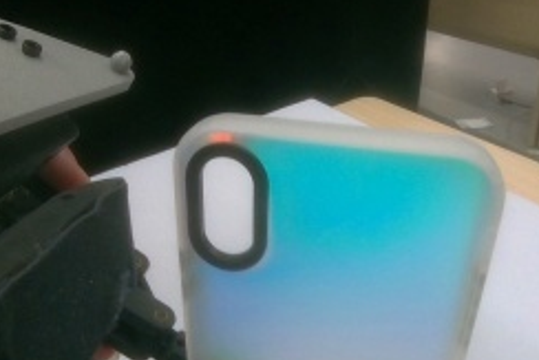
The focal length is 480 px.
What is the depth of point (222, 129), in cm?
8.9
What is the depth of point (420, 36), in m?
1.394
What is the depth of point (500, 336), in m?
0.293
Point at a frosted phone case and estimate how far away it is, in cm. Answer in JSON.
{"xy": [332, 312], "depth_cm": 10.0}
